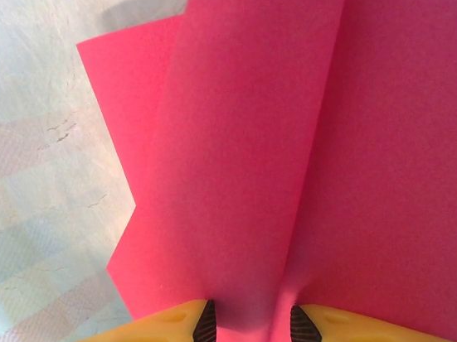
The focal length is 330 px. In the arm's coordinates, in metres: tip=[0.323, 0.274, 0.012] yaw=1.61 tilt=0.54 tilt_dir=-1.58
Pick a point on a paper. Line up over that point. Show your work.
Paper: at (256, 158)
Where the gripper would land: (257, 315)
Offset right in the picture ≈ 0.001 m
Offset up in the picture ≈ 0.047 m
Picture right, in the arm's axes = (cos(yaw), sin(yaw)) = (cos(1.61), sin(1.61)) = (-0.039, 0.999)
Picture up, in the arm's axes = (-sin(yaw), cos(yaw)) = (-0.999, -0.039)
Move = offset right × picture right + offset up × picture up = 0.001 × (-0.039, 0.999) + 0.047 × (-0.999, -0.039) = (-0.047, -0.001) m
Goal = tip + move = (0.323, 0.274) + (-0.047, -0.001) = (0.276, 0.273) m
Distance to move = √((-0.047)² + (-0.001)²) = 0.047 m
Lined up already (within 0.02 m)? 0.047 ≥ 0.02, so no
